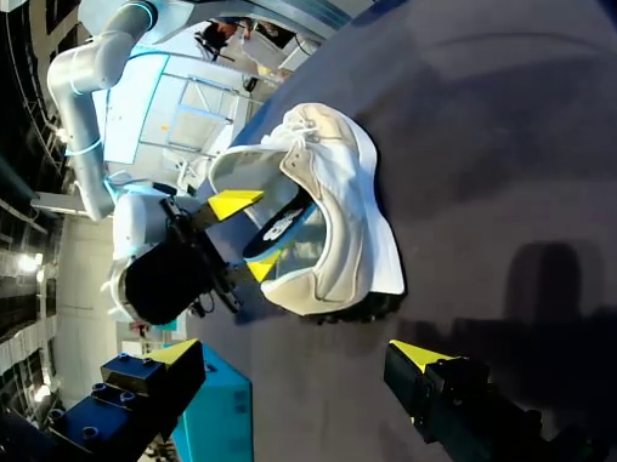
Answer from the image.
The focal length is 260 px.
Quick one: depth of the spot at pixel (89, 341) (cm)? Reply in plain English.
Relative to the camera, the spot at pixel (89, 341) sits at a depth of 439.4 centimeters.
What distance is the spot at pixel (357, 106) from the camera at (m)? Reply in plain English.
In camera coordinates, the spot at pixel (357, 106) has a depth of 0.316 meters.
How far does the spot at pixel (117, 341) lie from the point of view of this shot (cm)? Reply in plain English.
The depth of the spot at pixel (117, 341) is 492.7 centimeters.
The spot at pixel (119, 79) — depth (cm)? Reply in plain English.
Measured from the camera, the spot at pixel (119, 79) is 37.3 centimeters away.
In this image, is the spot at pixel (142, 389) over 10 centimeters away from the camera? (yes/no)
no
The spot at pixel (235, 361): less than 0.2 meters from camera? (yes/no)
no
